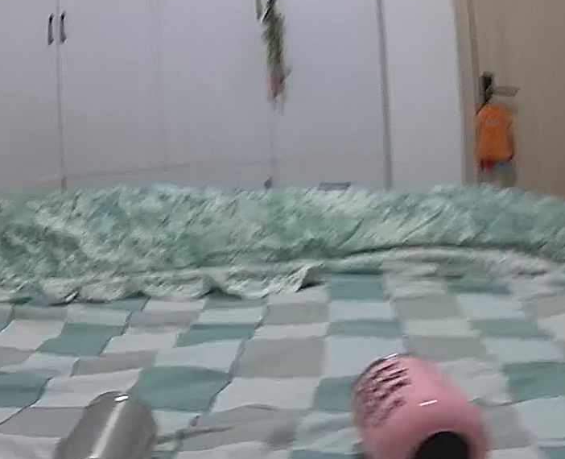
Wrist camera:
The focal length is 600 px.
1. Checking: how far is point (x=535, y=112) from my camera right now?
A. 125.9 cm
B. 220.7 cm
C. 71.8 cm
B
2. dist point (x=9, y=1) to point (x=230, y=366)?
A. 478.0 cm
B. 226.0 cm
B
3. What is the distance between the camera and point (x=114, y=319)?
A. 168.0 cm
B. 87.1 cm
B
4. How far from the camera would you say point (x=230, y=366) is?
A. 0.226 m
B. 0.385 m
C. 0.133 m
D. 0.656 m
D
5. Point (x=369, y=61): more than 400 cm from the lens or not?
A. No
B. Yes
A
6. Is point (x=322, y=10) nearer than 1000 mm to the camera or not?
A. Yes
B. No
B
